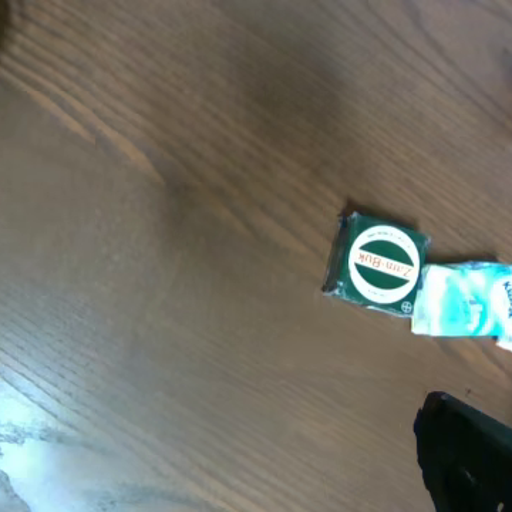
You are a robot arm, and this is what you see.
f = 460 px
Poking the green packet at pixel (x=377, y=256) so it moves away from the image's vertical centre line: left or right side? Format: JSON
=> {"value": "left"}
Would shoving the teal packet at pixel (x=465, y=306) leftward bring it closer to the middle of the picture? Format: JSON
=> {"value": "yes"}
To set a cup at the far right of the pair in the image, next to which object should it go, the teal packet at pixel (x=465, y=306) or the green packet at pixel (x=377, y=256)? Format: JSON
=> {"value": "the teal packet"}
